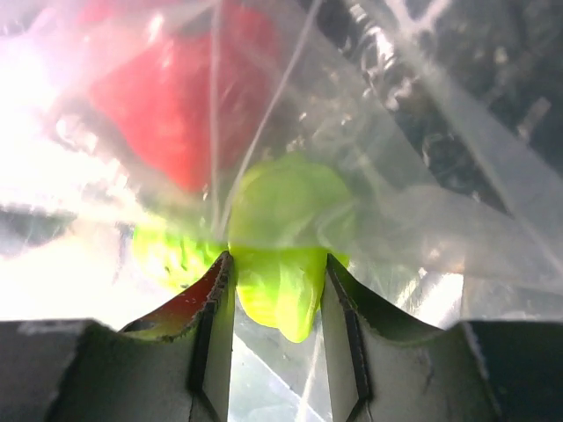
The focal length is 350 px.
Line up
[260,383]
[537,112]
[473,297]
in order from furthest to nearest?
[260,383] > [473,297] > [537,112]

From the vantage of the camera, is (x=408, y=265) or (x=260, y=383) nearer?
(x=408, y=265)

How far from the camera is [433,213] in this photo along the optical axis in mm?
143

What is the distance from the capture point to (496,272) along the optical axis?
0.137 meters

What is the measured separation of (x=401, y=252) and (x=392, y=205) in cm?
2.5

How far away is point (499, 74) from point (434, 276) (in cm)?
9.0

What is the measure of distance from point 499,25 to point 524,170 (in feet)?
0.150

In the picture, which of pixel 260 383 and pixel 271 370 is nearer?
pixel 271 370

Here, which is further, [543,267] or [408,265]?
[408,265]

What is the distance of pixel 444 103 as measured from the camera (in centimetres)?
11.9

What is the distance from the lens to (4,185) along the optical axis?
0.305 meters

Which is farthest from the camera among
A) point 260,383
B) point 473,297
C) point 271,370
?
point 260,383

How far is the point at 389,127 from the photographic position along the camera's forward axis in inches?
5.40

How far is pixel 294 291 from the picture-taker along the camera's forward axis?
134 millimetres

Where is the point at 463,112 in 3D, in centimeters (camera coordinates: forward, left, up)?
(11.6, -6.1, 3.5)

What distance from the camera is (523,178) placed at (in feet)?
0.373

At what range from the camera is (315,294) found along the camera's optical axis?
0.431 ft

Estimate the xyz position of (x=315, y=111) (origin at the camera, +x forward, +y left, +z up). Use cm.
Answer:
(15.6, -1.4, 4.7)

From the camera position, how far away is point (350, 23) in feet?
0.416

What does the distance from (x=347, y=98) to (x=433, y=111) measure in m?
0.036

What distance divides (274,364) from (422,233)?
0.244 m

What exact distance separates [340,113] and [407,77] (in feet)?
0.109

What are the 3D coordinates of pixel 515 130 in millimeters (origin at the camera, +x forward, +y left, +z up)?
(108, -73, 27)
